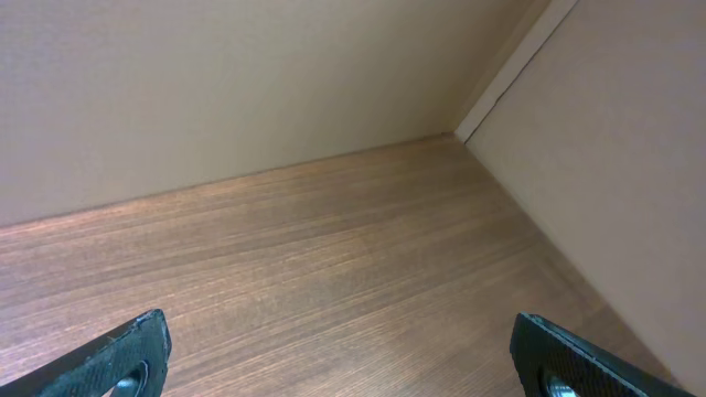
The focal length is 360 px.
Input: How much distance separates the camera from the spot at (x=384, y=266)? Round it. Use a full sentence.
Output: The range from the camera to the spot at (x=384, y=266) is 49cm.
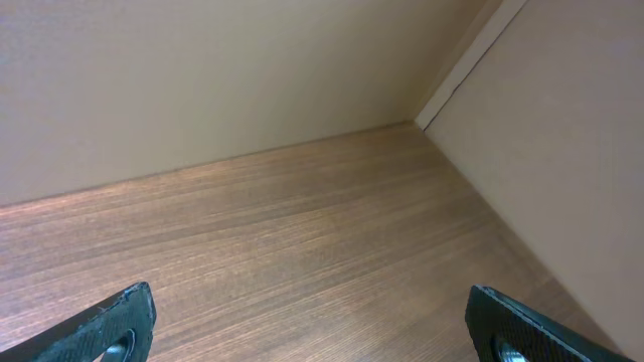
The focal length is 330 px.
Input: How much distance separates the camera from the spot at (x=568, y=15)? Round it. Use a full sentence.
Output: The range from the camera to the spot at (x=568, y=15) is 48cm.
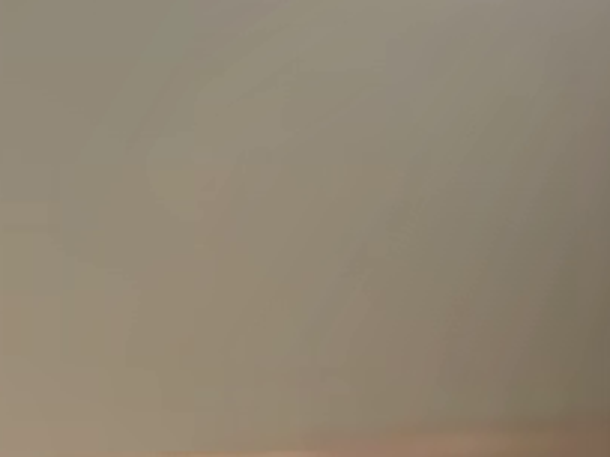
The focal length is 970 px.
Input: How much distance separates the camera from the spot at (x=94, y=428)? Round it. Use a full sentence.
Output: The range from the camera to the spot at (x=94, y=428) is 68cm.
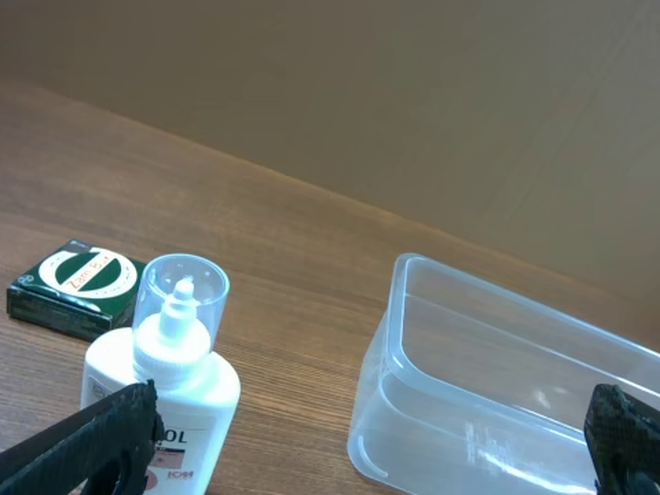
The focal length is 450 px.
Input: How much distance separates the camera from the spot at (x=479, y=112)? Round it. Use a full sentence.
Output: The range from the camera to the spot at (x=479, y=112) is 54cm.
